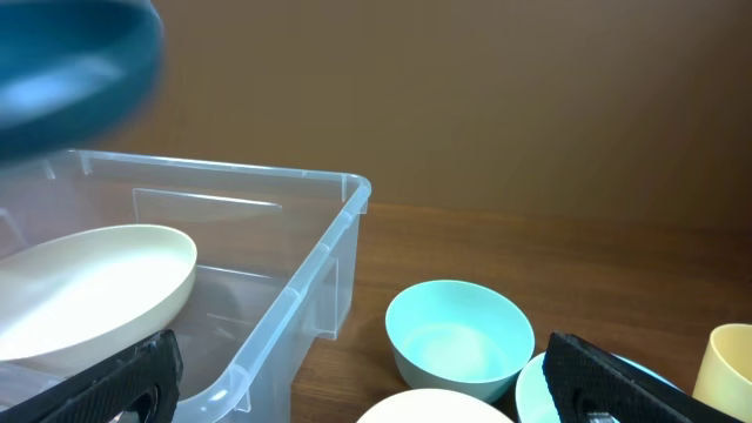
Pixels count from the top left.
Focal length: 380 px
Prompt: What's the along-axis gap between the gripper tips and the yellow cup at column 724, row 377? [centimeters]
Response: ~10.0 cm

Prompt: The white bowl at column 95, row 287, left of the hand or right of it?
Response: Left

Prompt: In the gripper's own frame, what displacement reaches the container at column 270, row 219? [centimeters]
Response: Left: 11.1 cm, then down: 10.7 cm, then forward: 29.5 cm

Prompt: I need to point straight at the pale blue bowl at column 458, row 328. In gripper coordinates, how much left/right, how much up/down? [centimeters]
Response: Right: 8.1 cm, then down: 18.3 cm

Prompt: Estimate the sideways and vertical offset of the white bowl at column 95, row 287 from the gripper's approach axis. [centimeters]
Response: Left: 28.2 cm, then down: 15.9 cm

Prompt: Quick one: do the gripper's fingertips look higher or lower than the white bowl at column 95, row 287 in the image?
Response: Lower

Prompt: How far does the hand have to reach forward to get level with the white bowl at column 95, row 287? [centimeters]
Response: ~24.2 cm

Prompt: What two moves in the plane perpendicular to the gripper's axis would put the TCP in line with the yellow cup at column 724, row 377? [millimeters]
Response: Right: 217 mm, then down: 120 mm

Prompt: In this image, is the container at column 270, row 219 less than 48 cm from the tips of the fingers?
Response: Yes

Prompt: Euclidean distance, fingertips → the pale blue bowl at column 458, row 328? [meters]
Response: ~0.292 m

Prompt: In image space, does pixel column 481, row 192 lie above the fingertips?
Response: Yes

